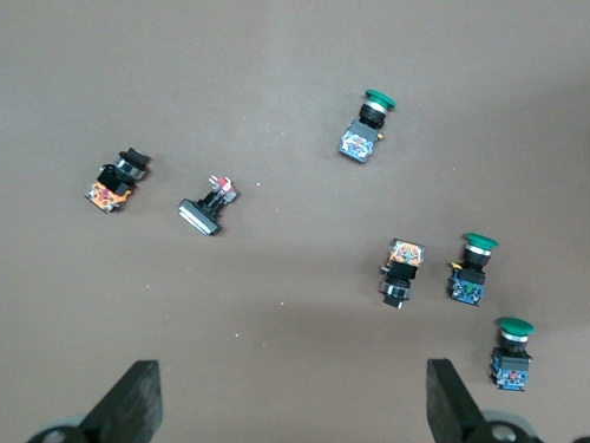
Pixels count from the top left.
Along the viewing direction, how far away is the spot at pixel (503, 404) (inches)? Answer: 21.4
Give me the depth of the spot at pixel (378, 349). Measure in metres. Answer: 0.549
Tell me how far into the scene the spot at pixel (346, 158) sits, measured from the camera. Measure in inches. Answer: 21.1
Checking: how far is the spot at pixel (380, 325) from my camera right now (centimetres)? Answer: 54.7
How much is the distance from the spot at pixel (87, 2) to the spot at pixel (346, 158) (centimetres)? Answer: 35.6
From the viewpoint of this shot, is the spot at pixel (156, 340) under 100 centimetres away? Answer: Yes.
